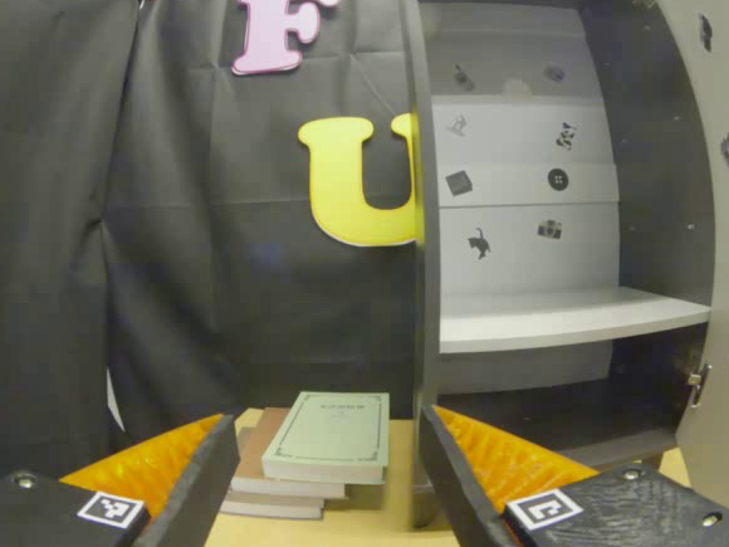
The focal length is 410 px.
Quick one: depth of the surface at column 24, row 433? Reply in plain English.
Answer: The surface at column 24, row 433 sits 576 mm from the camera.
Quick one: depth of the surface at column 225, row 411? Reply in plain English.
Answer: The surface at column 225, row 411 sits 927 mm from the camera.
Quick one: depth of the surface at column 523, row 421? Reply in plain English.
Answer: The surface at column 523, row 421 sits 574 mm from the camera.
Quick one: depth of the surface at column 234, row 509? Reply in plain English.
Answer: The surface at column 234, row 509 sits 501 mm from the camera.
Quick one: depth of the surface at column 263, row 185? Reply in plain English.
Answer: The surface at column 263, row 185 sits 864 mm from the camera.
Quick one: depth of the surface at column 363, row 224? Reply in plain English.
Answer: The surface at column 363, row 224 sits 836 mm from the camera.
